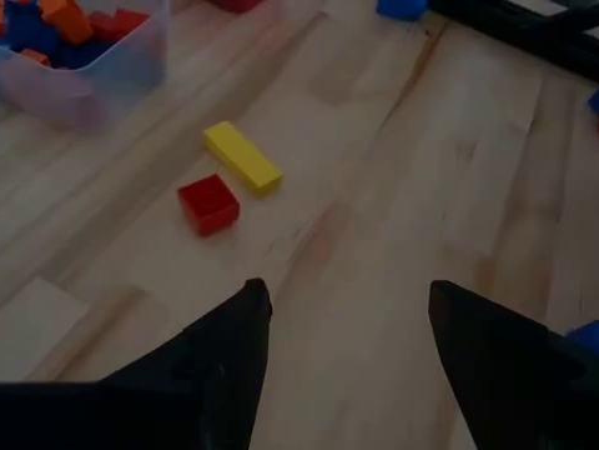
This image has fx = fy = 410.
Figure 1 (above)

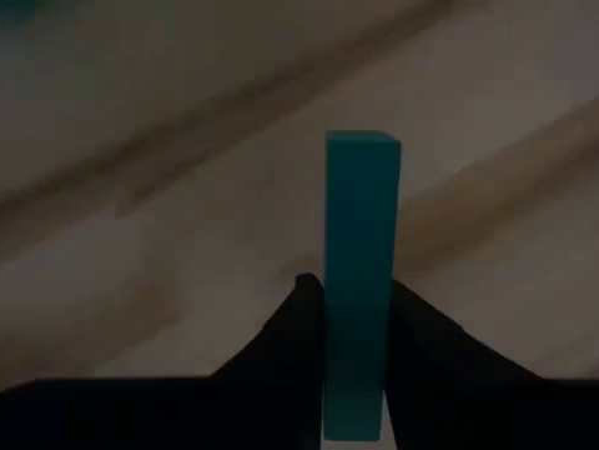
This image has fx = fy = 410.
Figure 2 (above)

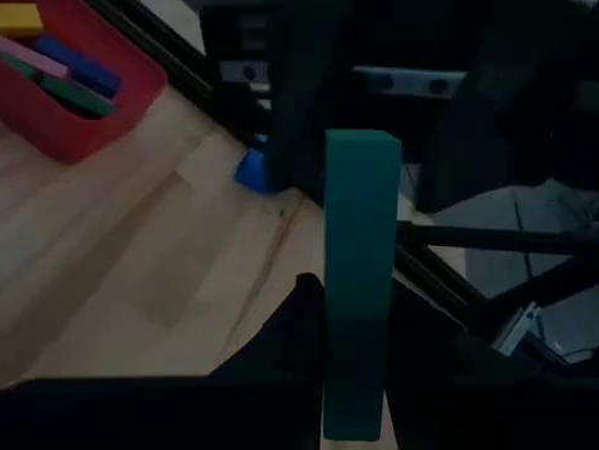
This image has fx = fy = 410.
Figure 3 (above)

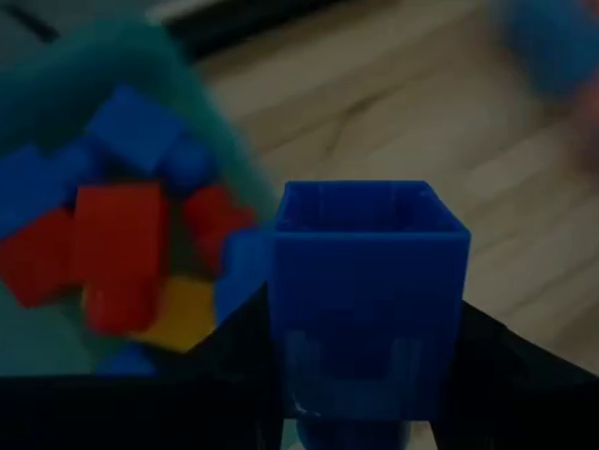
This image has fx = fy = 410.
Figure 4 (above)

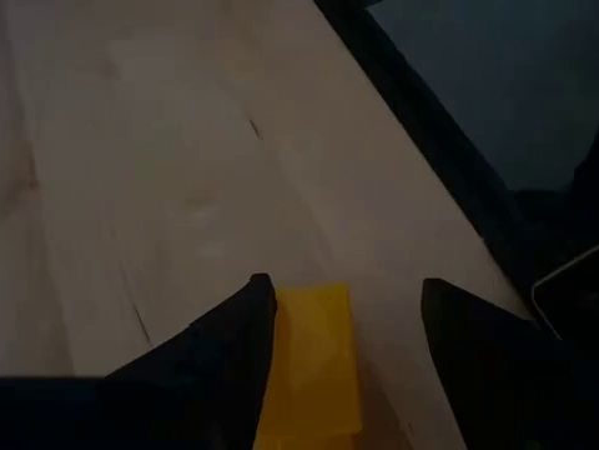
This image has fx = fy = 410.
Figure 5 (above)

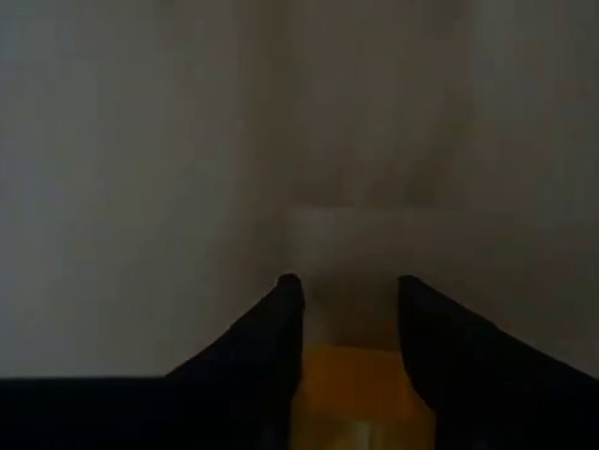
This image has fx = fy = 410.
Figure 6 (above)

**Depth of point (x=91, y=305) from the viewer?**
13.0 centimeters

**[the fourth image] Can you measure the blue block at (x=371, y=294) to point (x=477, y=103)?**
23.7 centimeters

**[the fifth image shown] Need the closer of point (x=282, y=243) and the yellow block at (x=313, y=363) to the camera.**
the yellow block at (x=313, y=363)

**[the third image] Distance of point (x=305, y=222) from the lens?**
52.3 centimeters

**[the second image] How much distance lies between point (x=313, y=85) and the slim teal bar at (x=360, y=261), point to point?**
6.8 centimeters

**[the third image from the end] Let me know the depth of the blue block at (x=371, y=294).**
6.6 centimeters

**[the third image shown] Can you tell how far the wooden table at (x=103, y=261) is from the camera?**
34.1 centimeters

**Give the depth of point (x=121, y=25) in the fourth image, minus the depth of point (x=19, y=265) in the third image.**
-13.5 centimeters

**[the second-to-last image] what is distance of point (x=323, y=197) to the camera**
15.7 centimeters

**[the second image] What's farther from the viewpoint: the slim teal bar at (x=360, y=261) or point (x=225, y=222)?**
point (x=225, y=222)

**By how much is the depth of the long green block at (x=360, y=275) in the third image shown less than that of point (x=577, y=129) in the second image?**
4.4 centimeters

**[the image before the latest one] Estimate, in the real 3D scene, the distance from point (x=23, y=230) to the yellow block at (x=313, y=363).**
13.4 centimeters

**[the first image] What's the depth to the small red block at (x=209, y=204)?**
28.2 centimeters

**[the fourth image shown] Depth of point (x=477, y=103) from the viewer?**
25.8 centimeters

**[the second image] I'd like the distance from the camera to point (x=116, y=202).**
13.2 centimeters

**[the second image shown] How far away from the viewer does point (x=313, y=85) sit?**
12.5 centimeters

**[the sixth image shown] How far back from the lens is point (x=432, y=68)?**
10.4 centimeters

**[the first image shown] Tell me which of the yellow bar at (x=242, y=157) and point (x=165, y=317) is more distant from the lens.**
the yellow bar at (x=242, y=157)

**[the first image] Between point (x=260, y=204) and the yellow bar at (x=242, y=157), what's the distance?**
4.0 centimeters

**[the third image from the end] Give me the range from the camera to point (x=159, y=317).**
18.5 centimeters

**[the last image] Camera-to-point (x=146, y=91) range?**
12.2 centimeters

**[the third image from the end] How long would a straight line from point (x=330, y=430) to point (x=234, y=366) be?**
3.1 centimeters

